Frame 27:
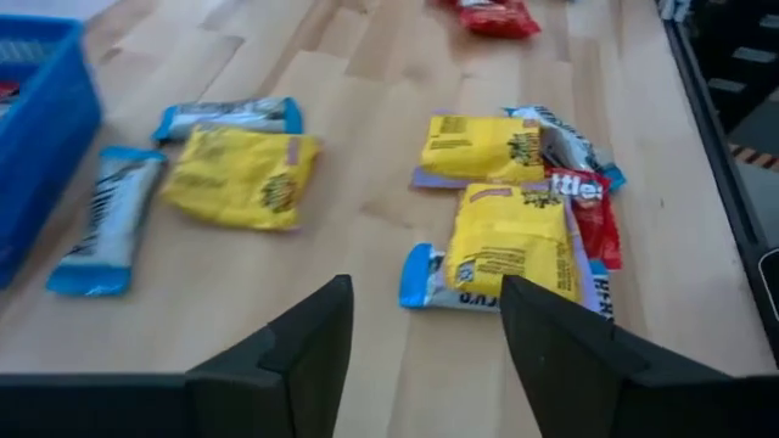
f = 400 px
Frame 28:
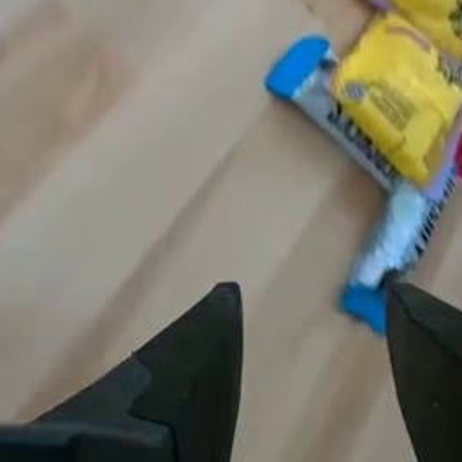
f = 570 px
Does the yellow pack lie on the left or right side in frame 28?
Right.
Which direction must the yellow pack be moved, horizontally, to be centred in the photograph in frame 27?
Right.
